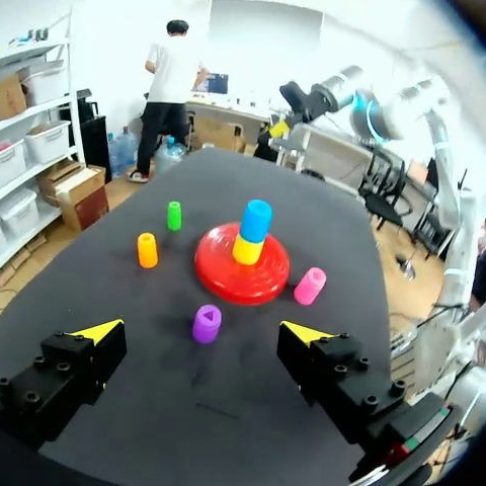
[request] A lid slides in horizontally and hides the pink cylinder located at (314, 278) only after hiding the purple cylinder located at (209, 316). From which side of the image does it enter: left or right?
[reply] left
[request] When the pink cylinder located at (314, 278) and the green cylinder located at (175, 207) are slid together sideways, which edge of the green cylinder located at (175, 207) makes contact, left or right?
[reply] right
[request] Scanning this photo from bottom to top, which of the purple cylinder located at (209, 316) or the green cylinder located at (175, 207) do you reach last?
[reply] the green cylinder
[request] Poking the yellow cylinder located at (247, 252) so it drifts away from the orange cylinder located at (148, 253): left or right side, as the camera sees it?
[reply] left
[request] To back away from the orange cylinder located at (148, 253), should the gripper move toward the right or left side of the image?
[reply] right
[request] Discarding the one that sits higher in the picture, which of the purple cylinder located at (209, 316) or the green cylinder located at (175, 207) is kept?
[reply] the purple cylinder
